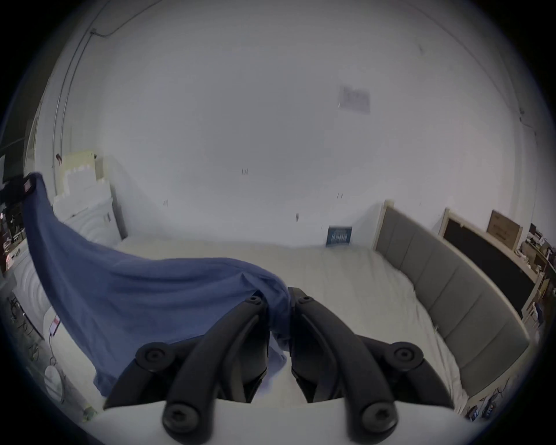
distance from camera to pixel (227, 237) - 1139 mm
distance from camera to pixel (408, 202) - 988 mm
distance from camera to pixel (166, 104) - 791 mm
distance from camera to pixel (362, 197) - 1002 mm
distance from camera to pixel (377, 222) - 1058 mm
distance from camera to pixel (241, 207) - 1059 mm
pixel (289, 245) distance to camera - 1126 mm
